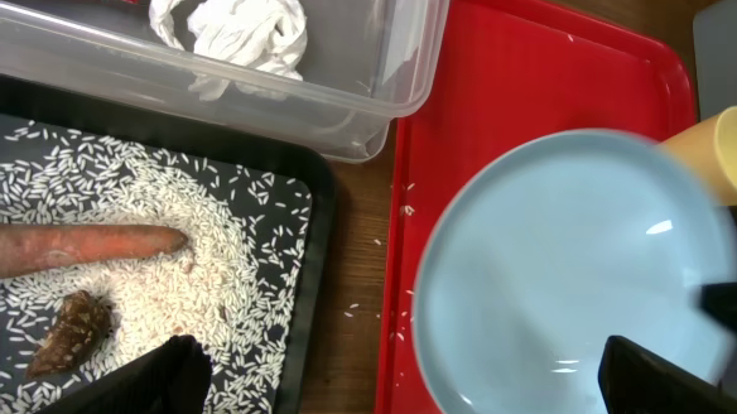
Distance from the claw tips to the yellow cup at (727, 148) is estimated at 12.7 inches.
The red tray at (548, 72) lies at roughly 14.3 inches from the camera.
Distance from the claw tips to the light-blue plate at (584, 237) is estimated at 6.6 inches.
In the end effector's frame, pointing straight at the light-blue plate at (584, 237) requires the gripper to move down.
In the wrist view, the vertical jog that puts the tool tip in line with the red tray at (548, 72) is 1.0 inches up.
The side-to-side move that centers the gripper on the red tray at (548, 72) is 5.0 inches to the right.
